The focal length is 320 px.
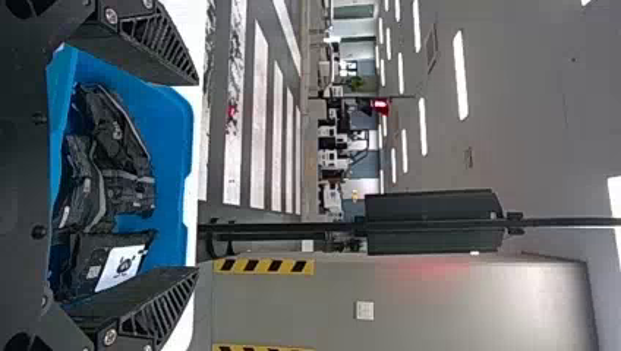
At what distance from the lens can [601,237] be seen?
2.044m

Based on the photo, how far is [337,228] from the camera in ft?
5.531

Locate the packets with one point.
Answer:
[110, 157]

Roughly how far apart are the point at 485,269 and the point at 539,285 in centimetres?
36.5

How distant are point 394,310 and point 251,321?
42.15 inches

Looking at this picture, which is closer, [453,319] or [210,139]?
[453,319]

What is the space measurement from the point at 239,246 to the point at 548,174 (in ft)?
9.088

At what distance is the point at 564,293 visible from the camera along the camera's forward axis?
2173 millimetres

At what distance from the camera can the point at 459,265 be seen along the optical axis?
2303 mm

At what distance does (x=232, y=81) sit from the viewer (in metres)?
2.999

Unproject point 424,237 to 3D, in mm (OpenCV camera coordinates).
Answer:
(584, 344, 1710)

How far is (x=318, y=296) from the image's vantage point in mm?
2371

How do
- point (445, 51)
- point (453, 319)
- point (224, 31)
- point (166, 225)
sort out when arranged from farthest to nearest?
point (445, 51) → point (224, 31) → point (453, 319) → point (166, 225)

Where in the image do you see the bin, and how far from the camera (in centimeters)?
[173, 146], 52.0 centimeters

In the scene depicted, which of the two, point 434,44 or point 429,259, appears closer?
point 429,259

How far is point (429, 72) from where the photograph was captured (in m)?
6.102

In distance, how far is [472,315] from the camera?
222.2cm

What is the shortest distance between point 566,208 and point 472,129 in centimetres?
200.3

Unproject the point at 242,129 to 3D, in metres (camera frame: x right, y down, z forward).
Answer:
(-0.746, -0.456, 3.251)
